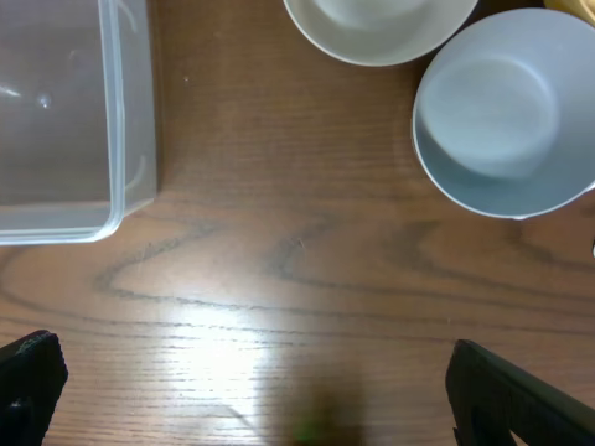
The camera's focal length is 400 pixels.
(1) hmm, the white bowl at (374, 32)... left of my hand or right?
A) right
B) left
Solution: A
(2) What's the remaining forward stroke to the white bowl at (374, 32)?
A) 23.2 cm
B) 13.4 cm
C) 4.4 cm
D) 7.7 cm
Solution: A
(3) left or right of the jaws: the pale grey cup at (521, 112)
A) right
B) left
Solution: A
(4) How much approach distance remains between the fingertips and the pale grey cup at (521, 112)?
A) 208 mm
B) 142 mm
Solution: A
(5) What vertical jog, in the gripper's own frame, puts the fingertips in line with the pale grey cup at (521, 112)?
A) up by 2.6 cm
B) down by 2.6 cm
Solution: A
